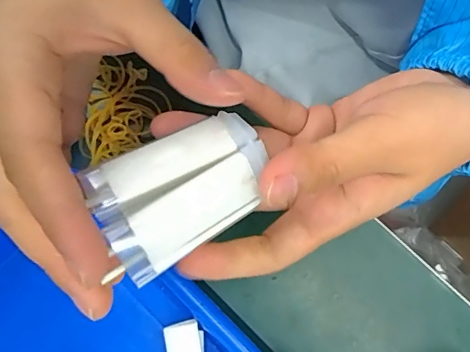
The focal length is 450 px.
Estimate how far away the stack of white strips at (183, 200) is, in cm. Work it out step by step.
Edge pixels: (98, 226), (267, 154)
Real size ~ 6.5 cm
Size in pixels = sqrt((267 - 98)**2 + (226 - 154)**2) = 184 px
Distance = focal length * real size / size in pixels = 450 * 6.5 / 184 = 15.9 cm
